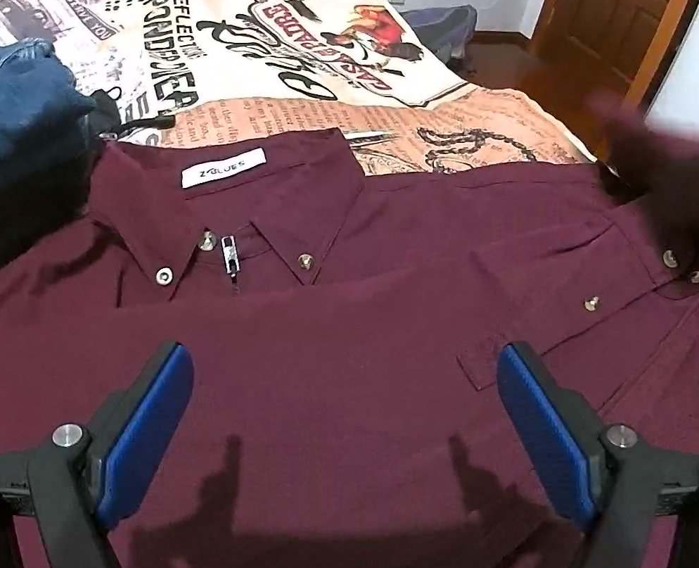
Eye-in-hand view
Question: Which one is farther, camera-wise: the maroon button-collar shirt at pixel (344,341) or the surface at (516,57)?
Answer: The surface at (516,57)

Question: Checking: how far is the surface at (318,481) from my camera right now?
Answer: Around 17.1 centimeters

Question: Range to the surface at (429,153)?
Answer: Around 39.2 centimeters

